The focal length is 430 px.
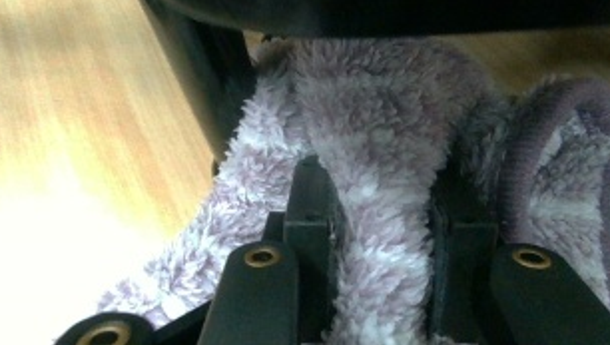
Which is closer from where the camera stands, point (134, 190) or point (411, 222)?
point (411, 222)

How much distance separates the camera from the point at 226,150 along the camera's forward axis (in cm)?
10.9

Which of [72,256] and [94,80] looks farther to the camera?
[94,80]

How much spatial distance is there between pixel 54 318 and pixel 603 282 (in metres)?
0.138

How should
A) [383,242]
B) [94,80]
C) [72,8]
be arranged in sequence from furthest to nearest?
[72,8] > [94,80] > [383,242]

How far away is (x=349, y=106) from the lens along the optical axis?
0.315 ft

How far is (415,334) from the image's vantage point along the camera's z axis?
0.266 feet

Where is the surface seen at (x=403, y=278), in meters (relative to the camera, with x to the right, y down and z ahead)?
(0.019, 0.020, 0.082)

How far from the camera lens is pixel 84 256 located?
131mm

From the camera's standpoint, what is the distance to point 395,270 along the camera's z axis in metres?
0.082

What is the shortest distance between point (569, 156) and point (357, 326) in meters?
0.064

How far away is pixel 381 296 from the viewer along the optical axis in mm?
81

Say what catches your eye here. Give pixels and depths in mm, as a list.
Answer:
- fluffy lilac cloth (385, 132): 93 mm

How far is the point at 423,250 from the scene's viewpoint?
8.4 centimetres

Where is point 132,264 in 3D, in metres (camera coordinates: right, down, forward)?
(-0.050, 0.027, 0.128)

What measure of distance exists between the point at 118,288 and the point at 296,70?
6.3 centimetres

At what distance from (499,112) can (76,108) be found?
0.143 meters

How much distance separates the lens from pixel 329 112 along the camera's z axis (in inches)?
3.80
